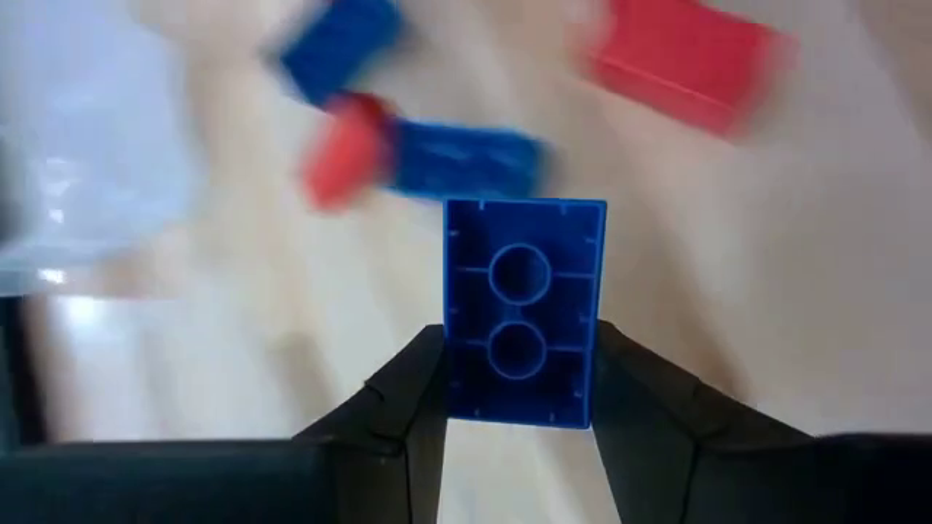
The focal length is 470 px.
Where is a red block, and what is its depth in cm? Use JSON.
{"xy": [685, 57], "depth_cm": 16.3}
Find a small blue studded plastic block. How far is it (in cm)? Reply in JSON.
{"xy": [522, 245], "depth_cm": 9.0}
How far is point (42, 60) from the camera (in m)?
0.34
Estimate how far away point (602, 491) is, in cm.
19.1
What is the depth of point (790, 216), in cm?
17.5
